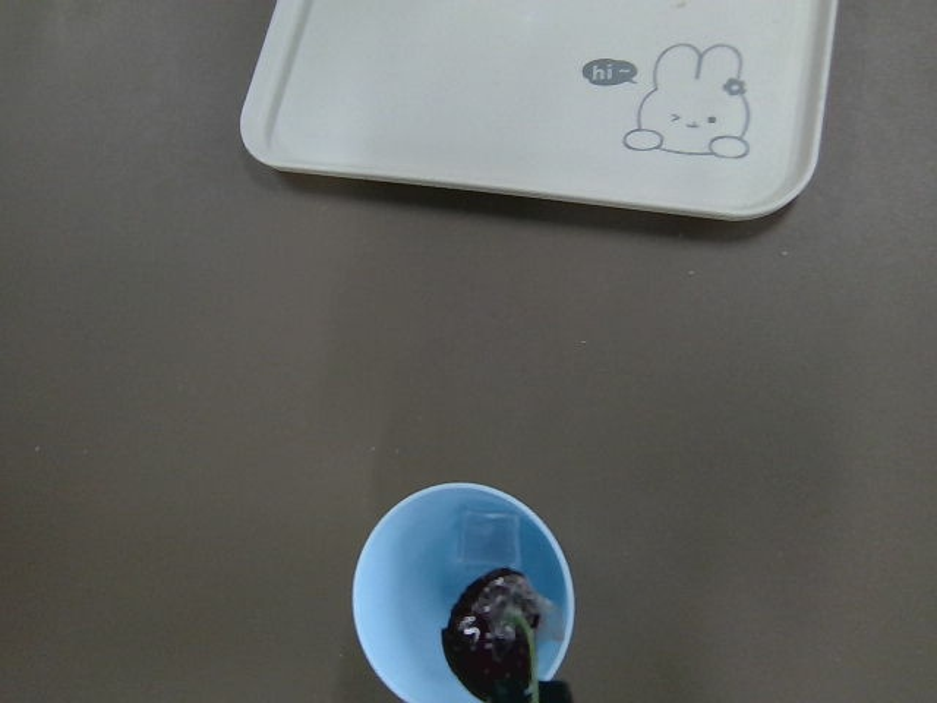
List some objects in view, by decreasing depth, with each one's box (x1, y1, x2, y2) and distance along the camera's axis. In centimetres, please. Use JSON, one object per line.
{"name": "white tray", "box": [242, 0, 837, 218], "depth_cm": 34.1}
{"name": "light blue cup", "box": [353, 483, 574, 703], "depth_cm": 26.7}

